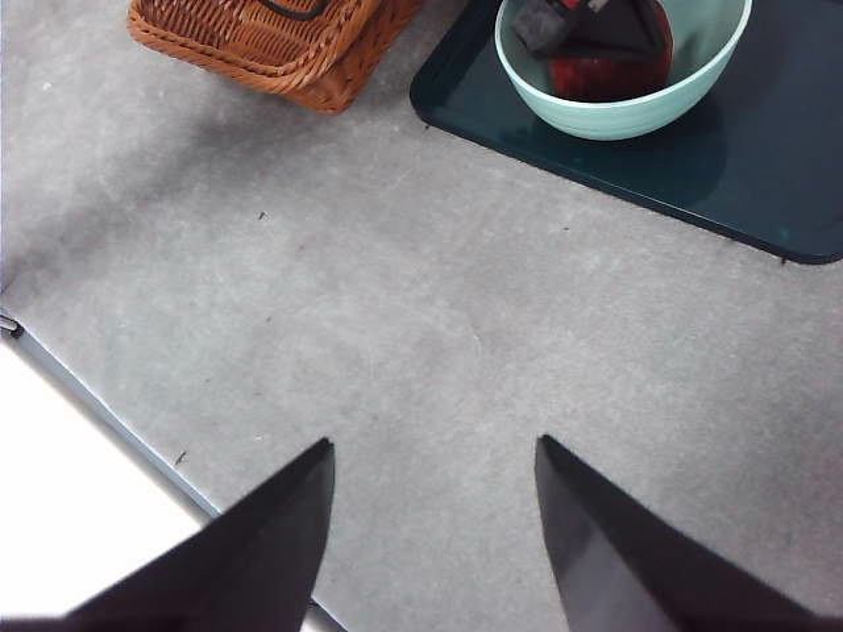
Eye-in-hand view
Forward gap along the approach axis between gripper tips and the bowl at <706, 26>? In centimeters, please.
23.2 centimeters
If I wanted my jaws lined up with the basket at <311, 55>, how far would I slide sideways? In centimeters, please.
6.8 centimeters left
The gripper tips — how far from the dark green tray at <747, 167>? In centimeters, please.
25.7 centimeters
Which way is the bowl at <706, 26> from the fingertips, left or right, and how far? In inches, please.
5.5 inches right
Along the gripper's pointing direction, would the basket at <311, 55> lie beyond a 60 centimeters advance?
No
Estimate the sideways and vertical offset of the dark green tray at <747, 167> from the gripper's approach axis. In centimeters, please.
15.7 centimeters right / 3.2 centimeters up
